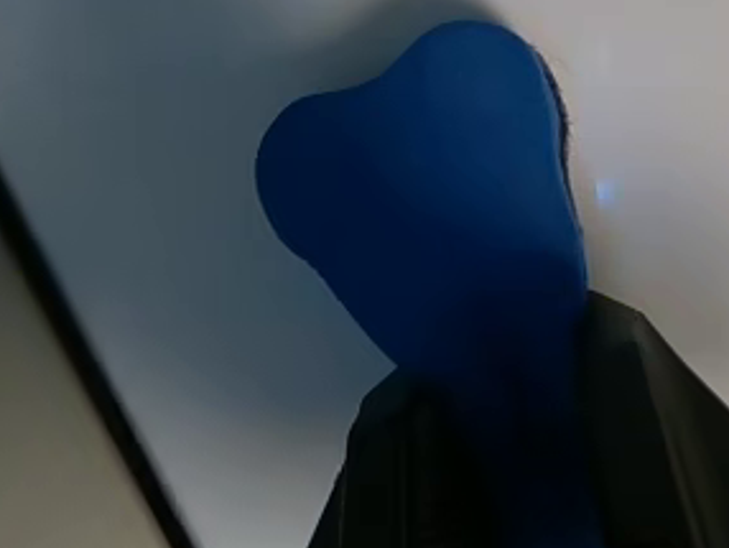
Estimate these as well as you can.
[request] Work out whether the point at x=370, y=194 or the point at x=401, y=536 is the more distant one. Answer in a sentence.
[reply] It would be the point at x=370, y=194.
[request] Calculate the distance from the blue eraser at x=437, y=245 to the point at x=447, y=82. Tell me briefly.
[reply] Close to 1.9 centimetres.
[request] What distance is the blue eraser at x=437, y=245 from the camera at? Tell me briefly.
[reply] Close to 12.2 centimetres.
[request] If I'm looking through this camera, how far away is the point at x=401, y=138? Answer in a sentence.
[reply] It's about 11.9 centimetres away.
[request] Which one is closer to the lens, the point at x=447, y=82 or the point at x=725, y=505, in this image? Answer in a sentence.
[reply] The point at x=725, y=505 is closer.
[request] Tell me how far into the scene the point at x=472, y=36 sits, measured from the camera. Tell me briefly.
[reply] Around 12.0 centimetres.
